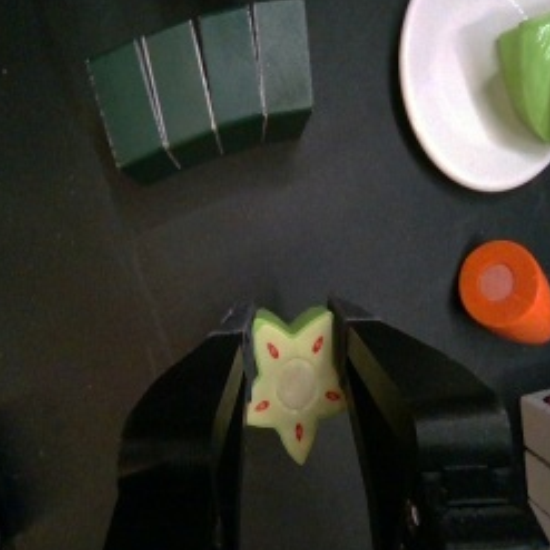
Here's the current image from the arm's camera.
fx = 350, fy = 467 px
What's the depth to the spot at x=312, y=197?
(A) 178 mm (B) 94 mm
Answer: (A)
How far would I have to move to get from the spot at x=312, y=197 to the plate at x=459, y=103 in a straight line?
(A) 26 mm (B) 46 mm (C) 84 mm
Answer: (C)
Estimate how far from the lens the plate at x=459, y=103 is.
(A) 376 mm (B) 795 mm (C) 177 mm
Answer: (C)
